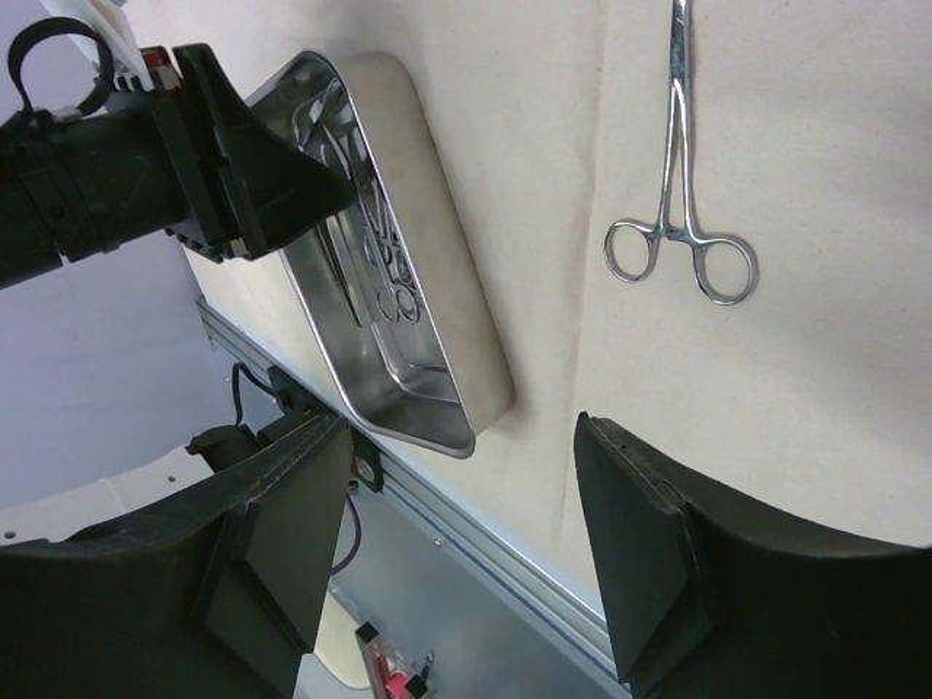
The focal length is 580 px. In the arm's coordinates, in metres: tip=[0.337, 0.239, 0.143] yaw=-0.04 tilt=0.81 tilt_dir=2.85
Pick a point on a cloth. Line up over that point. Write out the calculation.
Cloth: pixel (791, 393)
Where the gripper would land: (699, 245)
Error right in the picture ≈ 0.052 m
Error up in the picture ≈ -0.045 m
Picture right, in the arm's axes = (cos(yaw), sin(yaw)) = (cos(-0.04), sin(-0.04)) = (0.999, -0.040)
Picture up, in the arm's axes = (-sin(yaw), cos(yaw)) = (0.040, 0.999)
Move = error right · picture right + error up · picture up = 0.052 · (0.999, -0.040) + (-0.045) · (0.040, 0.999) = (0.050, -0.047) m
Target = tip + move = (0.337, 0.239) + (0.050, -0.047) = (0.387, 0.192) m
Distance to move = √(0.050² + (-0.047)²) = 0.069 m
Already lined up (within 0.02 m)? 0.069 ≥ 0.02, so no
